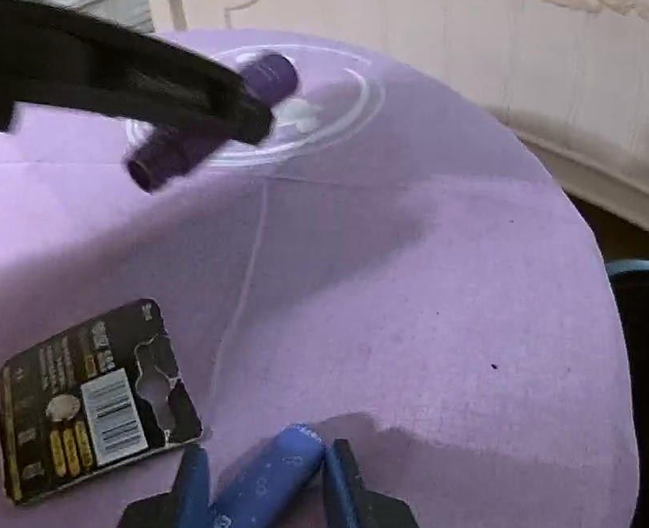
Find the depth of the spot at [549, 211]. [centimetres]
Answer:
Approximately 19 cm.
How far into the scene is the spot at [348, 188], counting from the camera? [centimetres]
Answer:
It's roughly 21 cm from the lens.
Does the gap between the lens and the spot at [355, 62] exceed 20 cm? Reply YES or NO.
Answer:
YES
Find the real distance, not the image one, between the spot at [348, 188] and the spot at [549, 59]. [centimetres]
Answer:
Estimated: 80 cm.
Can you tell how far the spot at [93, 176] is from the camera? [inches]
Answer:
Roughly 9 in.
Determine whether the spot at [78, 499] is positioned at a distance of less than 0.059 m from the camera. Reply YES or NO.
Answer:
NO
